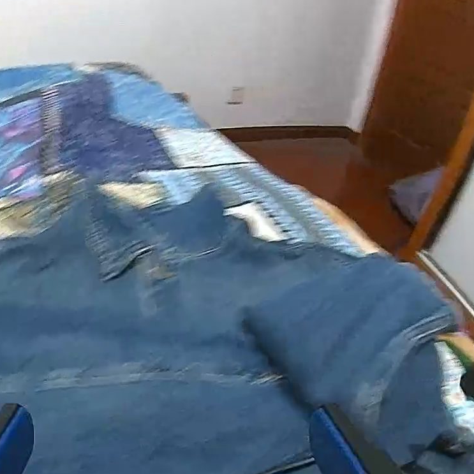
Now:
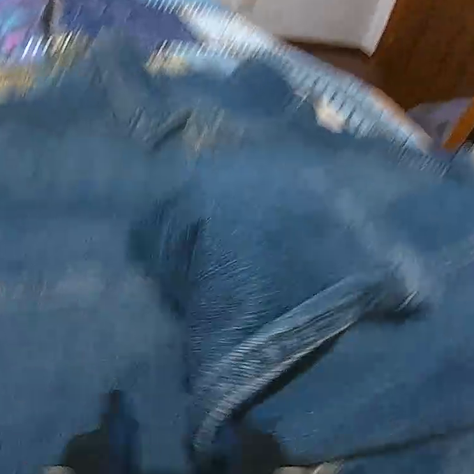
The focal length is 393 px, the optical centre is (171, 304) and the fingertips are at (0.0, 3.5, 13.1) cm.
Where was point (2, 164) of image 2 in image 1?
[13, 289]
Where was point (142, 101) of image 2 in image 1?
[109, 245]
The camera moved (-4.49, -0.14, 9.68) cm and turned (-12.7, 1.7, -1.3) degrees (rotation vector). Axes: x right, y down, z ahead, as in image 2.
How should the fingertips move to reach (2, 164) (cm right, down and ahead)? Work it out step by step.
Same point in image 1: (13, 289)
Lens distortion: too large to triangulate
Depth by eye ~ 20.5 cm
Right of the camera ~ -9.9 cm
Down from the camera ~ -8.3 cm
From the fingertips = (right, down, depth) - fingertips = (-9.9, -8.3, 20.5) - (0.0, 3.5, 13.1) = (-9.9, -11.8, 7.4) cm
Would the fingertips close on that exact spot? no
